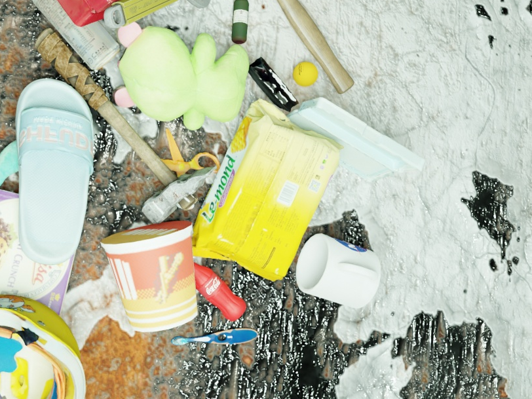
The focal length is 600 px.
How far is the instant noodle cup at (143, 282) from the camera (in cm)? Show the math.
Endpoints: (149, 224), (149, 332)
Actual size ≈ 14.5 cm
Size in pixels = 332 - 224 = 108 px
Depth = focal length * actual size / size in pixels = 600 * 14.5 / 108 = 80.6 cm
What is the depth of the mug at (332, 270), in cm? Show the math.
Endpoints: (298, 258), (378, 285)
Actual size ≈ 12.7 cm
Size in pixels = sqrt((378 - 298)^2 + (285 - 258)^2) = 84 px
Depth = focal length * actual size / size in pixels = 600 * 12.7 / 84 = 90.7 cm
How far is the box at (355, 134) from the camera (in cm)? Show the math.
Endpoints: (305, 101), (416, 169)
Actual size ≈ 20.0 cm
Size in pixels = sqrt((416 - 305)^2 + (169 - 101)^2) = 130 px
Depth = focal length * actual size / size in pixels = 600 * 20.0 / 130 = 92.3 cm
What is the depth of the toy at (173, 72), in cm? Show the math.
Endpoints: (118, 67), (248, 67)
Actual size ≈ 18.5 cm
Size in pixels = 248 - 118 = 130 px
Depth = focal length * actual size / size in pixels = 600 * 18.5 / 130 = 85.4 cm
